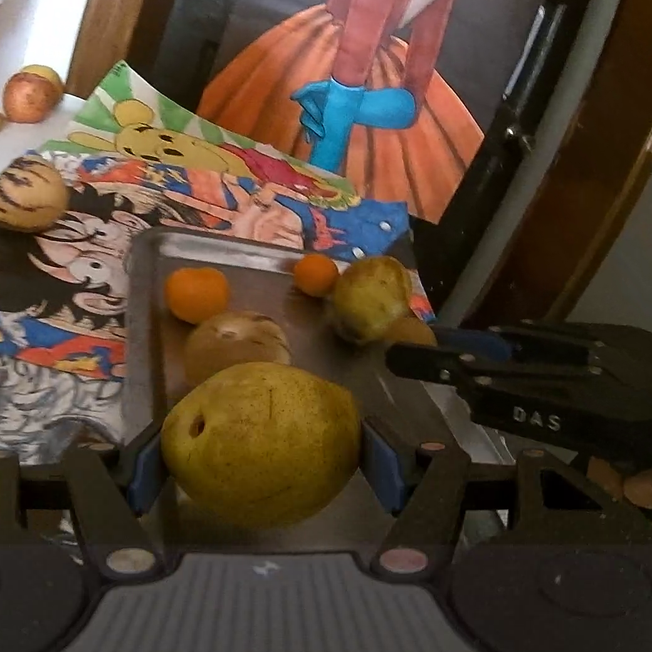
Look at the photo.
> What's the grasp width for the yellow fruit @ (261,445)? Tell me briefly.
I'd say 5.3 cm.
> Camera distance of the metal tray? Tell me briefly.
18.5 cm or so.
> closest to cam between the yellow fruit @ (261,445) and the small round fruit @ (195,292)? Tell me briefly.
The yellow fruit is in front.
